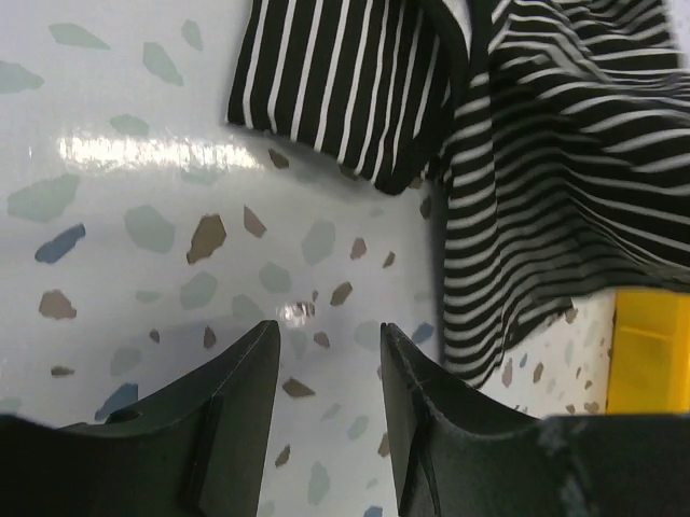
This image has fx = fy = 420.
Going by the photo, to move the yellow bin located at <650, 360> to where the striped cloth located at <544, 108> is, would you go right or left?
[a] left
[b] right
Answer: a
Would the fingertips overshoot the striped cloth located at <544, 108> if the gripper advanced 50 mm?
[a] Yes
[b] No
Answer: b
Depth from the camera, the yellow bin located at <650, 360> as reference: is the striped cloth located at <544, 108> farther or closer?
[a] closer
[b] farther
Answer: a
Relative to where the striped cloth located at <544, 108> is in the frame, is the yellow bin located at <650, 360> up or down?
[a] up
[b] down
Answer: b
